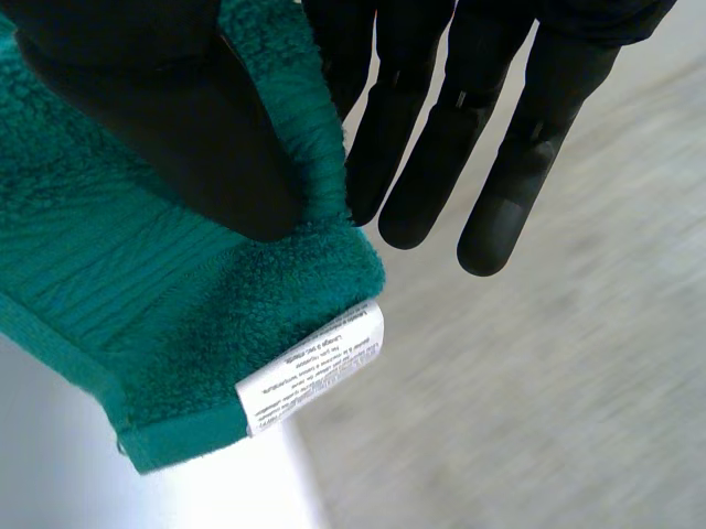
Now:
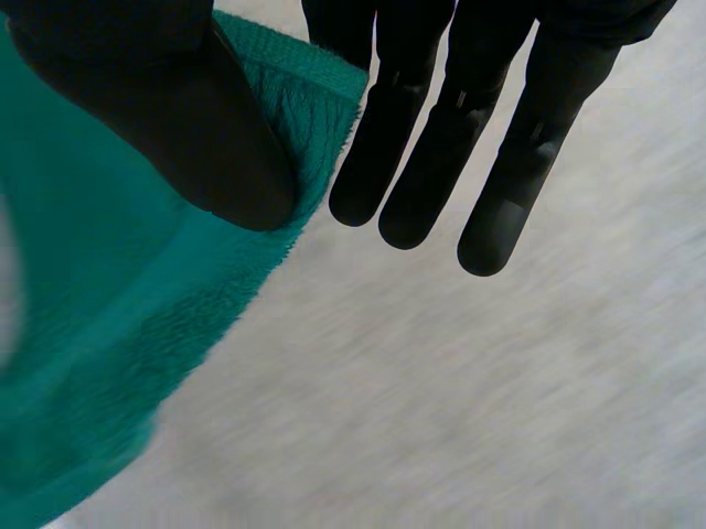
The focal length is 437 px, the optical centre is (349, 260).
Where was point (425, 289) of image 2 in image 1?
[671, 367]
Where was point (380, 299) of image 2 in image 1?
[615, 370]
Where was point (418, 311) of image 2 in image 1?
[662, 390]
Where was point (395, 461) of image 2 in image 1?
out of view
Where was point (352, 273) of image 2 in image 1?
[585, 340]
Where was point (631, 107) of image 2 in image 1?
out of view
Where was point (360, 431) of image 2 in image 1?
[587, 507]
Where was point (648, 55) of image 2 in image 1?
out of view
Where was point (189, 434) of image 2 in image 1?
[412, 468]
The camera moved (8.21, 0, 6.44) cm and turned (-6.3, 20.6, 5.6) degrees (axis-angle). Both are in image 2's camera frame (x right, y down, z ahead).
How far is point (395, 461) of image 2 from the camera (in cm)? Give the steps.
In image 1: out of view, so can't triangulate
Estimated depth ≈ 48.4 cm
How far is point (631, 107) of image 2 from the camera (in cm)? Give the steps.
In image 1: out of view, so can't triangulate
Estimated depth ≈ 55.4 cm
